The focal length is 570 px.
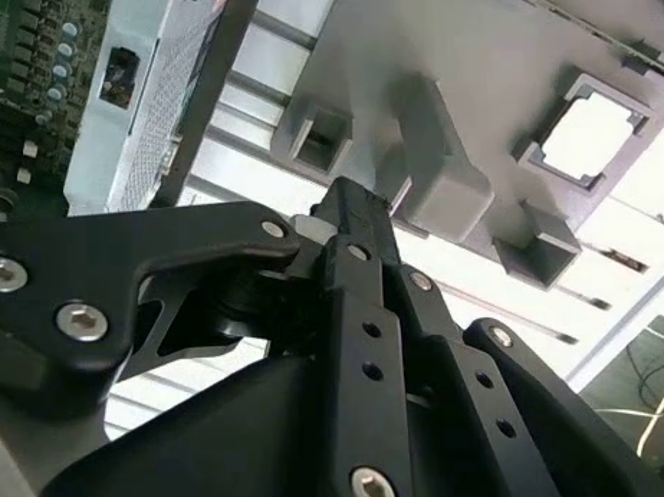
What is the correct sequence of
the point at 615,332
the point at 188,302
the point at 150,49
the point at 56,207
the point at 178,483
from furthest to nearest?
the point at 615,332
the point at 56,207
the point at 150,49
the point at 188,302
the point at 178,483

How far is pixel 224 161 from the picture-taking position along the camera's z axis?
0.382 m

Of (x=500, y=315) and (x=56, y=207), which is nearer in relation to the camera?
(x=56, y=207)

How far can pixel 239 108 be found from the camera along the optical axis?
1.188ft

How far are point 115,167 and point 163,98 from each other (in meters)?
0.051

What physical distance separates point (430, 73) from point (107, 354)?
312mm

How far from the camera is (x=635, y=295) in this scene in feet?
1.437

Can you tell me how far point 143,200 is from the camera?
320 mm

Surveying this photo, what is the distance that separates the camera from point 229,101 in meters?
0.359

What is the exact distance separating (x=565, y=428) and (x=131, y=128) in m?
0.161

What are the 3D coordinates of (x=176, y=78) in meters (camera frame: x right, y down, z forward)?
(-0.068, -0.075, 0.245)

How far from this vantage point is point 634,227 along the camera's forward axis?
40.6 centimetres

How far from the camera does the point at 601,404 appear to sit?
1689mm

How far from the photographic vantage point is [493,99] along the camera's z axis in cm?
35.1

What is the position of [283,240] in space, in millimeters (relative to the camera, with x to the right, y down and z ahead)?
(-9, -2, 111)

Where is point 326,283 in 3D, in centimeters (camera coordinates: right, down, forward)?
(-0.1, 0.7, 10.7)

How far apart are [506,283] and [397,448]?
38.3 cm

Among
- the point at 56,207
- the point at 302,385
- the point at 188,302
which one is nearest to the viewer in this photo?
the point at 302,385

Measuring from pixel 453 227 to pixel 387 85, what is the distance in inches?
5.61

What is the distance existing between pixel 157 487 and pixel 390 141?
0.327 m

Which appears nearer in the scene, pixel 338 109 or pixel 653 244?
pixel 338 109

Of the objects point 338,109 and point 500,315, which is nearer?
point 338,109

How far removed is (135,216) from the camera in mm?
95
